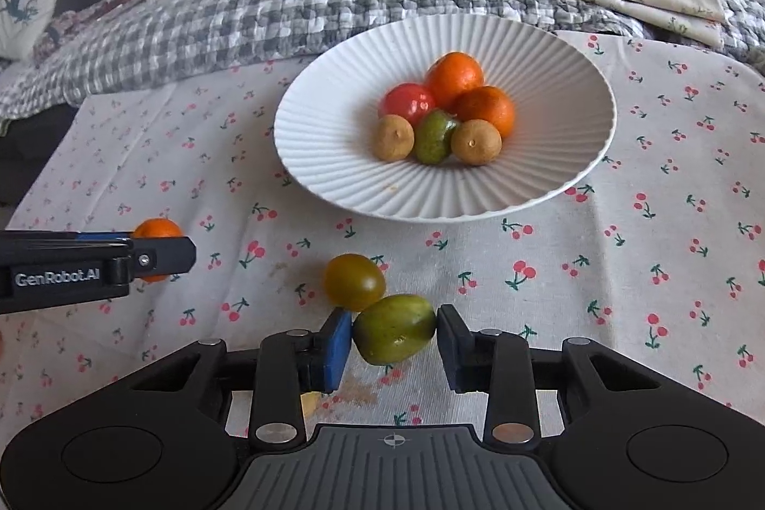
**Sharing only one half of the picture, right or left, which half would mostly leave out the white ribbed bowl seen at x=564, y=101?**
left

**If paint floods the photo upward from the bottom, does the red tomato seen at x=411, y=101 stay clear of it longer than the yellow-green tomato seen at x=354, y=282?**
yes

